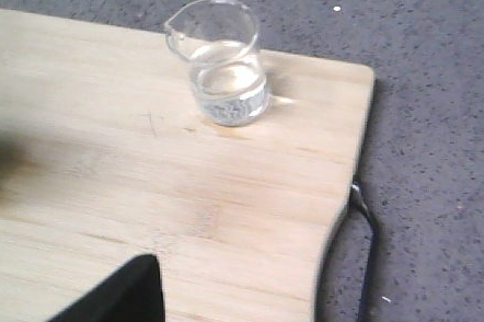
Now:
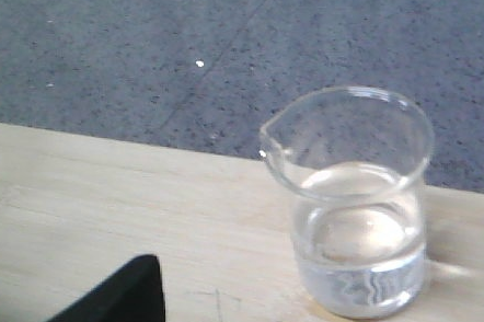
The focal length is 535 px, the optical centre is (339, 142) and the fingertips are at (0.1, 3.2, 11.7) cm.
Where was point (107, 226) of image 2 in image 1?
[75, 77]
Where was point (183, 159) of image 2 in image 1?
[119, 33]
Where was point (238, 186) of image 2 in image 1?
[158, 52]
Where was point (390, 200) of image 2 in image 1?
[241, 60]
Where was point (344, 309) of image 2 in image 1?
[221, 121]
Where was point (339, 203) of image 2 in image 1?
[215, 65]
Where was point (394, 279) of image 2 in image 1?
[248, 104]
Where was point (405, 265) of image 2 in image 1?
[253, 95]
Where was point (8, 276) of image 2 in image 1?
[17, 108]
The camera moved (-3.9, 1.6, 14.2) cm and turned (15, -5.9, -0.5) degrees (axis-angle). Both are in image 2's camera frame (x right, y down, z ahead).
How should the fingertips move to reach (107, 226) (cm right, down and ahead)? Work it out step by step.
Same point in image 1: (75, 77)
Lens distortion: small
Corrected for the turn = (75, 77) rotated by (-15, 5.9, 0.5) degrees = (140, 216)
Disparity in x = 140 - 107 = 33 px
Pixels from centre = 140 - 339 = -199 px
Depth = (focal length * move right - pixels from centre * move ahead) / disparity = (535 * (-3.9) - (-199) * 14.2) / 33 = (-2086.5 - (-2825.8)) / 33 = 739.3 / 33 = 22.4 cm
Right of the camera = (x - centre x) * depth / focal length = (107 - 339) * 22.4 / 535 = -9.7 cm
Down from the camera = (y - centre y) * depth / focal length = (226 - 142) * 22.4 / 535 = 3.5 cm
From the fingertips = (right, down, depth) - fingertips = (-9.7, 3.5, 22.4) - (0.1, 3.2, 11.7) = (-9.8, 0.3, 10.7) cm
Between the fingers? no
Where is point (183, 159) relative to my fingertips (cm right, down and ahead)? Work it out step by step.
Same point in image 1: (119, 33)
Lens distortion: small, but the shift is too small to rely on once the turn is undone
Depth ~ 24.1 cm
Right of the camera = (x - centre x) * depth / focal length = (183 - 339) * 24.1 / 535 = -7.0 cm
Down from the camera = (y - centre y) * depth / focal length = (159 - 142) * 24.1 / 535 = 0.8 cm
From the fingertips = (right, down, depth) - fingertips = (-7.0, 0.8, 24.1) - (0.1, 3.2, 11.7) = (-7.1, -2.4, 12.4) cm
Between the fingers? no
